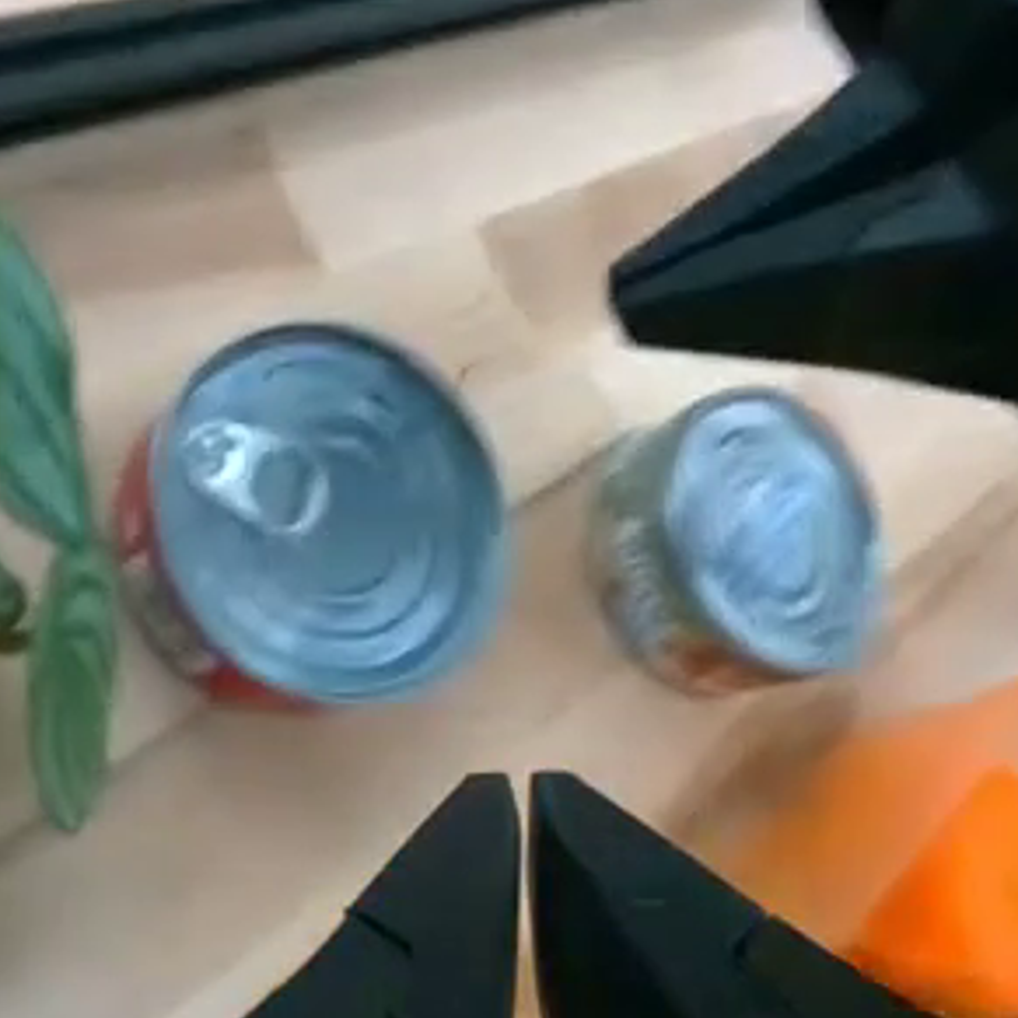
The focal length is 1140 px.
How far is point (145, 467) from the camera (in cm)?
22.5
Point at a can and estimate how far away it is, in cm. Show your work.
Pixel: (309, 515)
Edges: (297, 325), (321, 706)
Apparent size = sqrt((321 - 297)^2 + (706 - 325)^2) = 382 px
Physical size: about 8.1 cm
Depth = focal length * physical size / apparent size = 1140 * 8.1 / 382 = 24.2 cm
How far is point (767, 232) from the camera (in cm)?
18.2
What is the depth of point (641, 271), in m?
0.188
